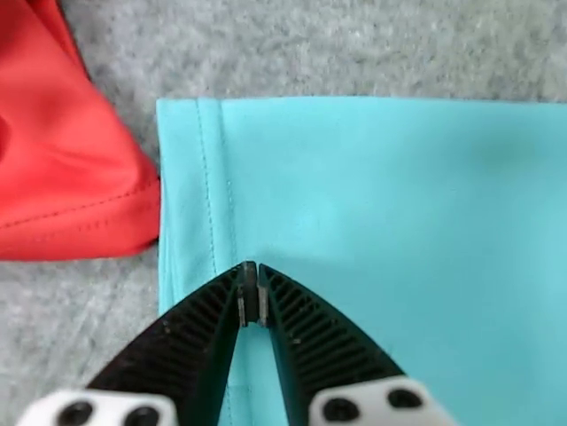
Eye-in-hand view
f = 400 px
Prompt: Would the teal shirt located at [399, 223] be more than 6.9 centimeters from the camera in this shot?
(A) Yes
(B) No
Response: A

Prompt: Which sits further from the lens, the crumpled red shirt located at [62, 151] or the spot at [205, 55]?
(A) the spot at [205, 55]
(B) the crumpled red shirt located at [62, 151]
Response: A

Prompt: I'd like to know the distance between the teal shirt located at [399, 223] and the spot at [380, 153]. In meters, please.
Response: 0.023 meters

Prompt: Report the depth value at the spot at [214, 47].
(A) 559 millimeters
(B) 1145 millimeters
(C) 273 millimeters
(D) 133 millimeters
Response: D

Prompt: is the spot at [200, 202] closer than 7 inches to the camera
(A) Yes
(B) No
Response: A

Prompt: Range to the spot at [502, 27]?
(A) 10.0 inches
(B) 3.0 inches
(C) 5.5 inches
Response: C

